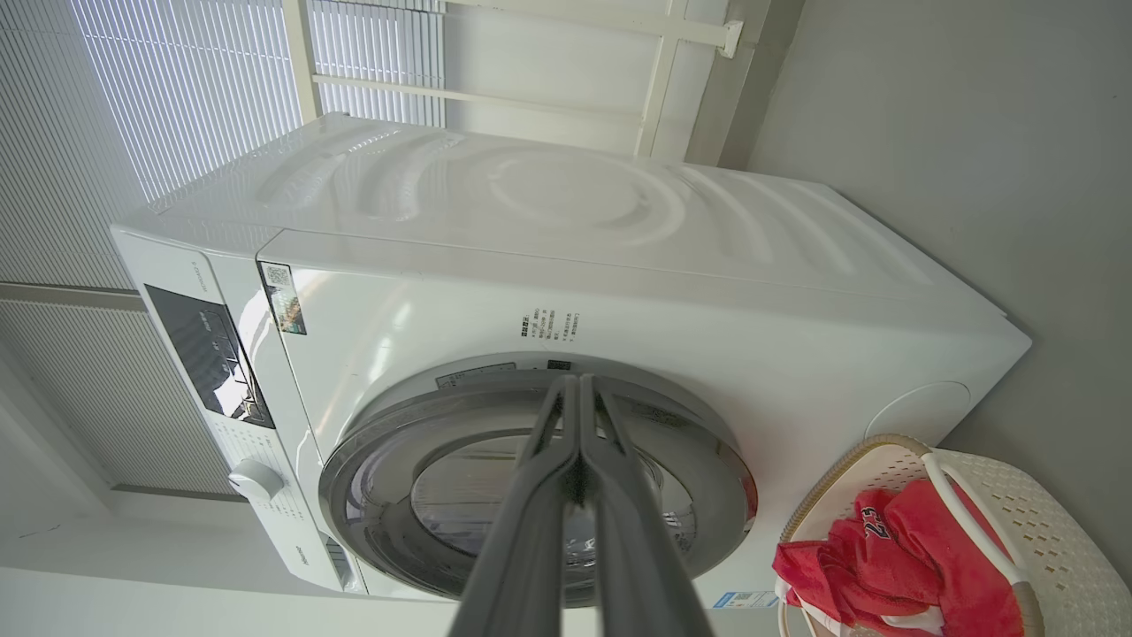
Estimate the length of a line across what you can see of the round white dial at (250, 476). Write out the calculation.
True span ≈ 5.6 cm
Edges: (238, 464), (272, 497)
Span in pixels = sqrt((272 - 238)^2 + (497 - 464)^2) = 47 px
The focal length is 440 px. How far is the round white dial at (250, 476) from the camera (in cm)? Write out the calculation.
Distance from the camera = focal length * true span / span in pixels = 440 * 5.6 / 47 = 52.4 cm
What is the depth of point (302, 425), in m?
0.455
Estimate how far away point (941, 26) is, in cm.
52.9
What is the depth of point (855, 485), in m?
0.474
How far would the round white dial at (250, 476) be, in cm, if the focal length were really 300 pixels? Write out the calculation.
Distance from the camera = focal length * true span / span in pixels = 300 * 5.6 / 47 = 35.7 cm
